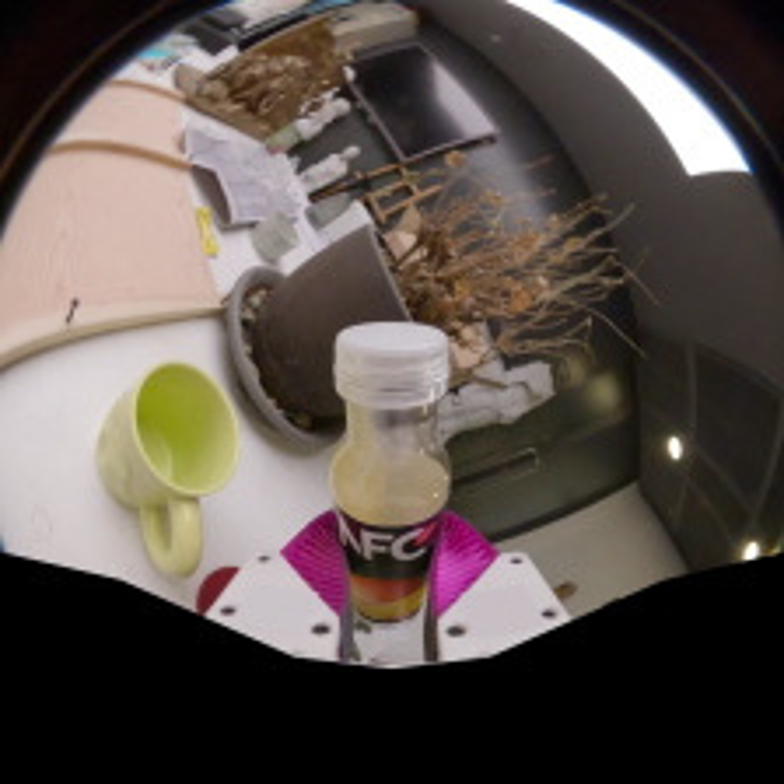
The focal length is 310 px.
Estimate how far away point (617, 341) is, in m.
2.245
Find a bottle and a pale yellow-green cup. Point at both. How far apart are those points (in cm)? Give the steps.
Bottle: at (390, 477), depth ≈ 9.5 cm
Pale yellow-green cup: at (169, 442), depth ≈ 18.3 cm
Offset in the image plane ≈ 16.9 cm
Depth offset = 18.3 - 9.5 = 8.8 cm
Total distance = √(offset in the image plane² + depth offset²) = √(16.9² + 8.8²) = 19.1 cm
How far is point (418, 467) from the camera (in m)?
0.098
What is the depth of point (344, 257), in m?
0.296
